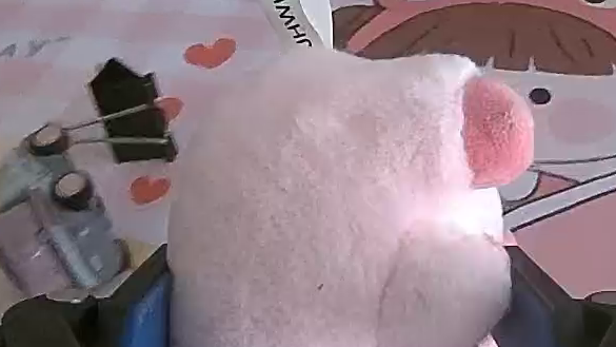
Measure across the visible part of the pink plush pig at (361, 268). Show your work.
True size ≈ 5.1 cm
Edges: (168, 257), (510, 277)
Apparent size = √((510 - 168)² + (277 - 257)²) = 343 px
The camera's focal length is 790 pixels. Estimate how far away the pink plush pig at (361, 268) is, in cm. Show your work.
Distance = focal length × true size / apparent size = 790 × 5.1 / 343 = 11.7 cm
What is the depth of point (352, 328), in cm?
10.7
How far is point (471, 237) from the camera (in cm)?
11.4
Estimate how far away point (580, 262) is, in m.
0.252
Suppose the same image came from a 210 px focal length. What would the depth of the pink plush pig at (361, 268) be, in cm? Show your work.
Distance = focal length × true size / apparent size = 210 × 5.1 / 343 = 3.1 cm
